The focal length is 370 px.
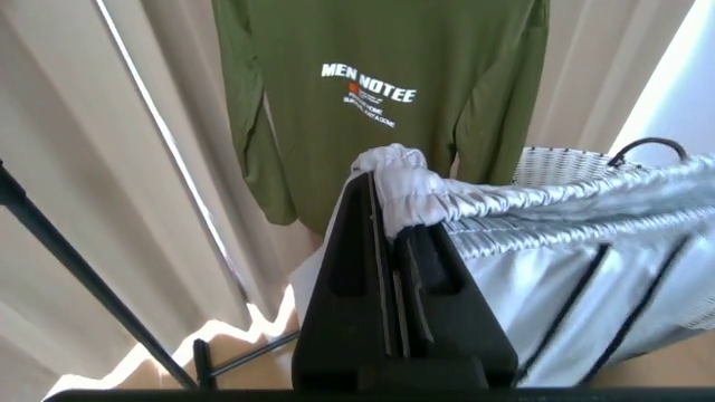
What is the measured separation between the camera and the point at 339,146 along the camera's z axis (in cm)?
62.3

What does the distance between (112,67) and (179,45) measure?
0.100 metres

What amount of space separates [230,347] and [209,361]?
0.212 ft

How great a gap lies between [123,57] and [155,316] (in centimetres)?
65.8

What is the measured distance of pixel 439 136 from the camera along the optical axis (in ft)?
1.747

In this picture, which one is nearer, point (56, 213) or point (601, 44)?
point (56, 213)

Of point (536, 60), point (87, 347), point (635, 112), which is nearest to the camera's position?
point (536, 60)

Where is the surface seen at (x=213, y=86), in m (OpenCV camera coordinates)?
(-0.238, -0.192, 0.629)

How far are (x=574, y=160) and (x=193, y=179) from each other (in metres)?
0.893

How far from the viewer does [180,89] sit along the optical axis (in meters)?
0.566

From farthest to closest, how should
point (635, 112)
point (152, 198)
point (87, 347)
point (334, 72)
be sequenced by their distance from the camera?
1. point (635, 112)
2. point (87, 347)
3. point (152, 198)
4. point (334, 72)

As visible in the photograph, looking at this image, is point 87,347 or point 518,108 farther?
point 87,347

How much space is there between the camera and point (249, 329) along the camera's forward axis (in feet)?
3.520

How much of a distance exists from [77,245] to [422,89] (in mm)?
680

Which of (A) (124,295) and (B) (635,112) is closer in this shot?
(A) (124,295)

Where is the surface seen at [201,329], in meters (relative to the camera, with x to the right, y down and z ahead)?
(-0.444, 0.386, 1.073)

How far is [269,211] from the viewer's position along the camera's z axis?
80.8cm

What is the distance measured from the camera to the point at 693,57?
1029 millimetres

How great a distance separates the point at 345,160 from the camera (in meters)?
0.636

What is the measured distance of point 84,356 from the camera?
0.923 m

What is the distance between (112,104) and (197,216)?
0.259m

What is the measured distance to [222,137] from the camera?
0.681 meters

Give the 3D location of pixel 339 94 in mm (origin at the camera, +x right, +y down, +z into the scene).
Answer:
(-21, -159, 560)
